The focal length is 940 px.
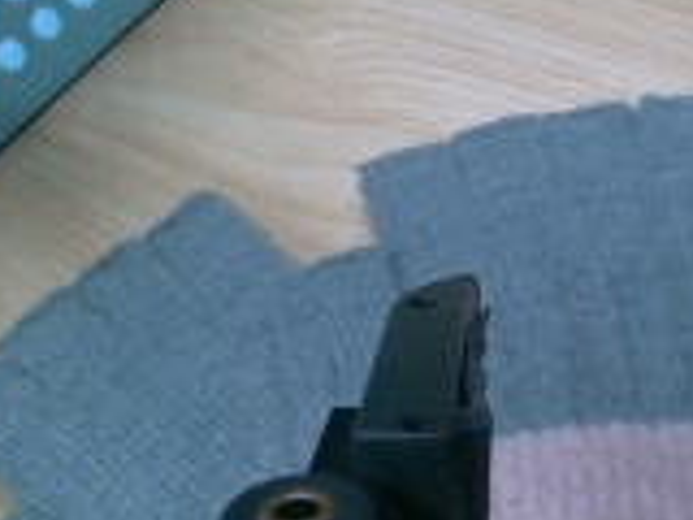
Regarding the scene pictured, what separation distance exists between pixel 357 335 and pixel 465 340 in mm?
129

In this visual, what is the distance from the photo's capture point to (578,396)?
19.3 centimetres

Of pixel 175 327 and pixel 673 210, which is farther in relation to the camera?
pixel 175 327

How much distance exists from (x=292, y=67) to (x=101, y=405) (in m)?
0.119

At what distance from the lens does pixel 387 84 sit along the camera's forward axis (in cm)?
27.6

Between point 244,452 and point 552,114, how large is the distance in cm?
11.3

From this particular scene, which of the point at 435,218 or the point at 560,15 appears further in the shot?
the point at 560,15

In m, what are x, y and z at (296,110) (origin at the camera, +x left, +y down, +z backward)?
(0.013, -0.044, -0.285)

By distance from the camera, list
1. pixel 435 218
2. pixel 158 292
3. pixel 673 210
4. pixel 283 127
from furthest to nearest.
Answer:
pixel 283 127
pixel 158 292
pixel 435 218
pixel 673 210

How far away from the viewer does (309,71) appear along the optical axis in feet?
0.959

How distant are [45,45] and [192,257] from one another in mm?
102

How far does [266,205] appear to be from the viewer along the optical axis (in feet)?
0.877

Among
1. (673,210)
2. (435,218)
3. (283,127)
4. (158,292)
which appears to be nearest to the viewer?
(673,210)

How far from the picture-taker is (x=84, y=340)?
0.824 ft

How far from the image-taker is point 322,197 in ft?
0.853

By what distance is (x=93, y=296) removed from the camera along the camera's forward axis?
259 millimetres

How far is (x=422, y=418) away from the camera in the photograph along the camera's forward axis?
75 mm

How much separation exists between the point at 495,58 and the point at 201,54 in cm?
10.1

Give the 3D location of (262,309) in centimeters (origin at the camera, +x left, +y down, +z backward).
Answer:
(1.9, 1.2, -23.9)

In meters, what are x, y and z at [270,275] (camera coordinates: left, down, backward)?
(0.018, 0.004, -0.244)

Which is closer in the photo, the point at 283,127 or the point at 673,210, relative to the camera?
the point at 673,210

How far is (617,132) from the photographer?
230 millimetres

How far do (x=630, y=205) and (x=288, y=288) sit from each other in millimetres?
85
